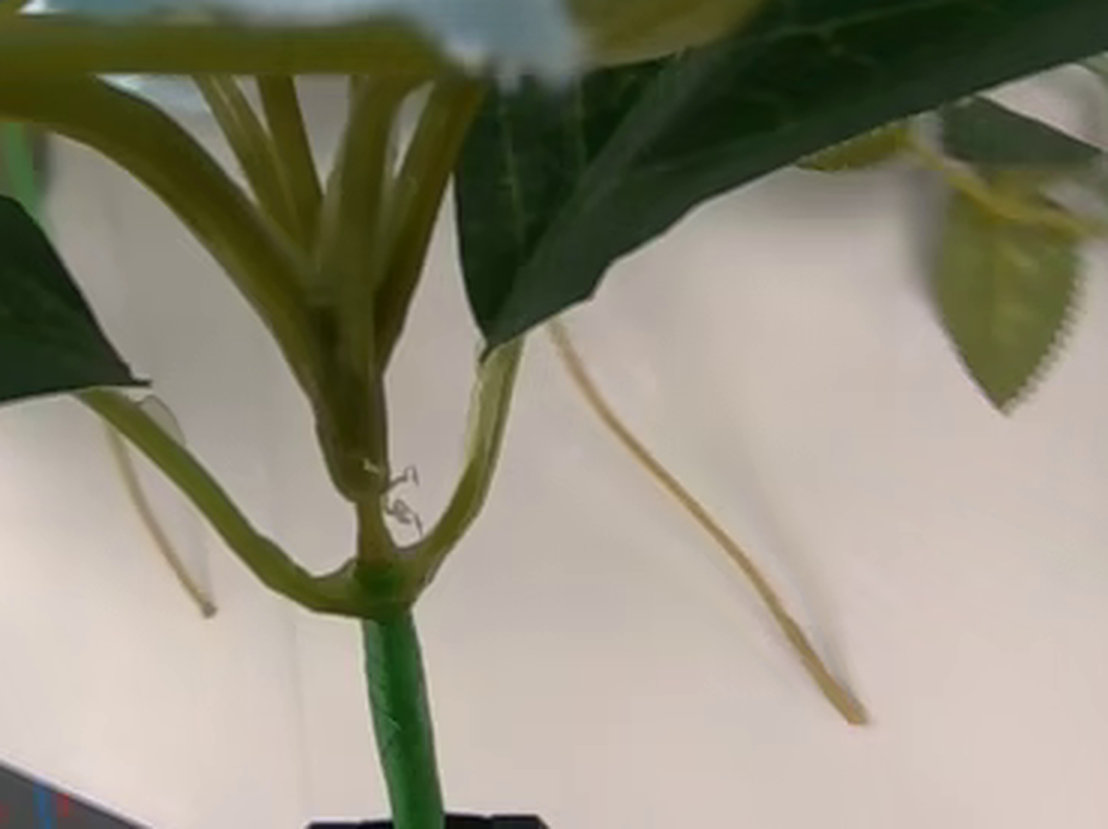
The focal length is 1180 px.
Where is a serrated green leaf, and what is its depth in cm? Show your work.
Pixel: (1007, 303)
Opposite edges: (968, 370), (1023, 224)
Apparent size = sqrt((1023 - 968)^2 + (370 - 224)^2) = 156 px
True size: about 3.7 cm
Distance from the camera = focal length * true size / apparent size = 1180 * 3.7 / 156 = 28.0 cm
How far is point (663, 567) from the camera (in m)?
0.336
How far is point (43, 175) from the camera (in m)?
0.429
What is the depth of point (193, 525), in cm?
43.6
